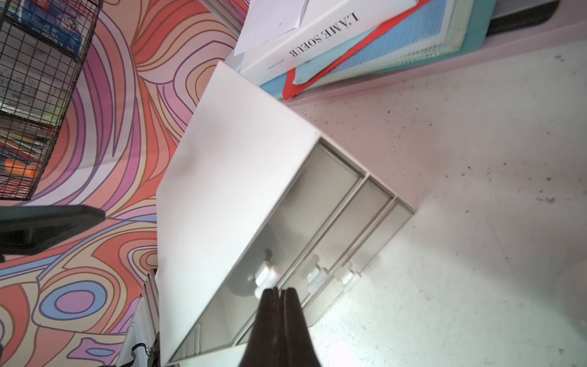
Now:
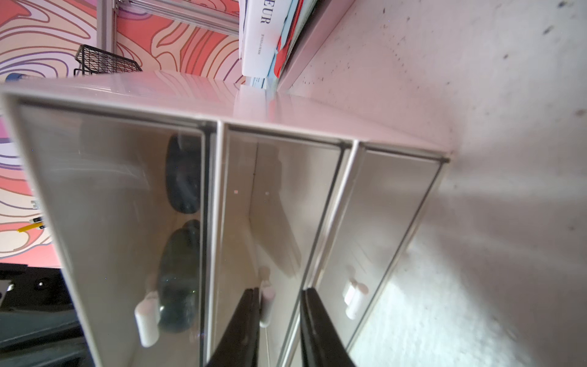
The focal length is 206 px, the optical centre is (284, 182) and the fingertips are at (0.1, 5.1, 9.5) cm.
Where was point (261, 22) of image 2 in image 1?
[289, 52]
